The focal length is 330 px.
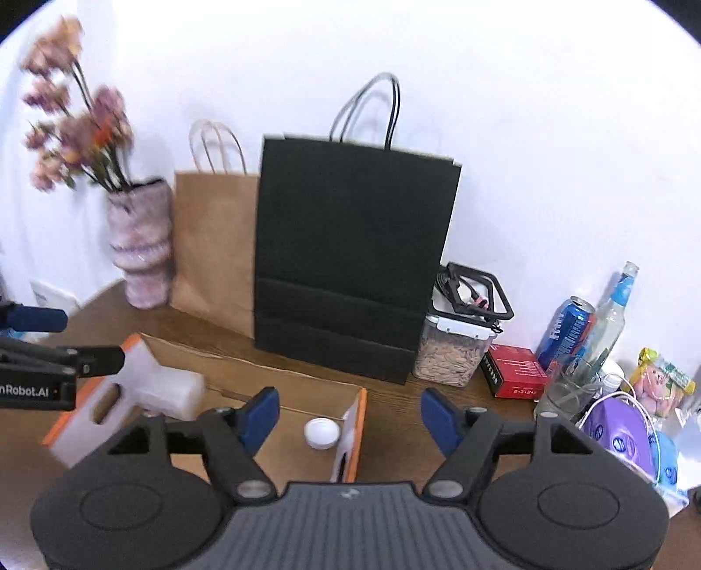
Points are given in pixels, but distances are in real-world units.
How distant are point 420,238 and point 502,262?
19.2cm

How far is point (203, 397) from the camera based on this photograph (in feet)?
1.335

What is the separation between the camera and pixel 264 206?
0.414m

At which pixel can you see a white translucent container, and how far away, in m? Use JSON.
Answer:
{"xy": [164, 393], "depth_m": 0.365}

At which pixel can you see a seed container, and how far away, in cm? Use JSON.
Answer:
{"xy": [454, 355], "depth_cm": 47.2}

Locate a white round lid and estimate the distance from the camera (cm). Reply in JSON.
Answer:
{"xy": [321, 433], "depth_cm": 38.2}

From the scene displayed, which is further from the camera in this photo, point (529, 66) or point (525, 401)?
point (525, 401)

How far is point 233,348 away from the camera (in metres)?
0.519

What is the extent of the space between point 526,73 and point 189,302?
694 millimetres

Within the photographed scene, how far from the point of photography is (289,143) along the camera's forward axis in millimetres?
366

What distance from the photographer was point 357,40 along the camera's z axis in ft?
1.146

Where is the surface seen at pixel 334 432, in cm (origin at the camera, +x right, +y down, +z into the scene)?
(-2.2, 14.3, 38.7)

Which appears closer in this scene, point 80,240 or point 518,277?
point 518,277

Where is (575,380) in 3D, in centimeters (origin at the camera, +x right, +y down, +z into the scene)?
(37.3, 10.8, 44.6)

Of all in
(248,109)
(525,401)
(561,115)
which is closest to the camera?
(561,115)

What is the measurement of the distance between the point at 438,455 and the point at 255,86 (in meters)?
0.615

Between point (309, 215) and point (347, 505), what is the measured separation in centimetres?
39.5

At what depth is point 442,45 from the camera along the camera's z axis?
1.084 ft

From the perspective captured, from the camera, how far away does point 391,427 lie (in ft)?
1.395

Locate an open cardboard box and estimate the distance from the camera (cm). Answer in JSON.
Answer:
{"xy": [289, 397], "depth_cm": 41.5}

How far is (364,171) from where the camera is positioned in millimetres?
363
